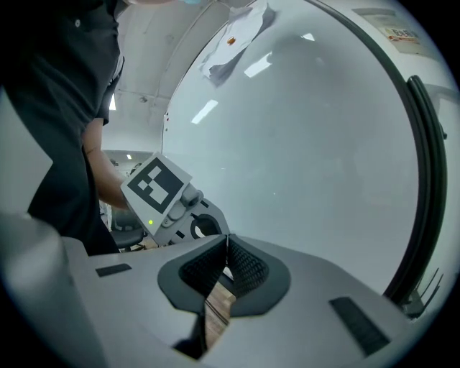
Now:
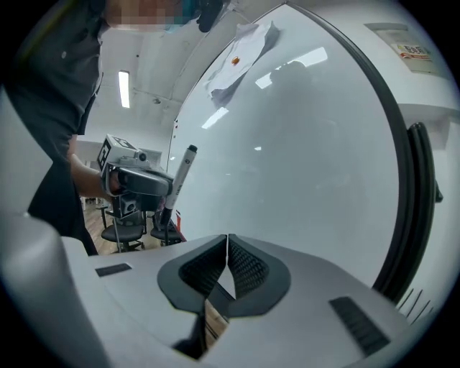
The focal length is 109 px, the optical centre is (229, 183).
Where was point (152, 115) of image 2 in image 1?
[140, 115]
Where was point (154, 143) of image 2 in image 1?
[145, 144]
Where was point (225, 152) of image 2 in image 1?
[232, 123]
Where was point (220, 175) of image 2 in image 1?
[228, 149]
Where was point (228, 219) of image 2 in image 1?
[244, 195]
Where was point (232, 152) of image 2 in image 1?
[241, 122]
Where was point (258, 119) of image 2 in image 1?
[267, 84]
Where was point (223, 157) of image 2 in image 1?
[230, 130]
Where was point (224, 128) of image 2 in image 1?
[228, 101]
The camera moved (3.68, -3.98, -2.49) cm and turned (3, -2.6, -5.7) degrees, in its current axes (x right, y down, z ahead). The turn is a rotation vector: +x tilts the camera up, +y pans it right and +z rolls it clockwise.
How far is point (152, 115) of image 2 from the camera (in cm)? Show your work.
In image 1: (140, 115)
Lens distortion: too large to triangulate
Depth ≈ 250.2 cm
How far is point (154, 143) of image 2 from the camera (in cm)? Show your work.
In image 1: (145, 144)
Lens distortion: too large to triangulate
Depth ≈ 308.6 cm
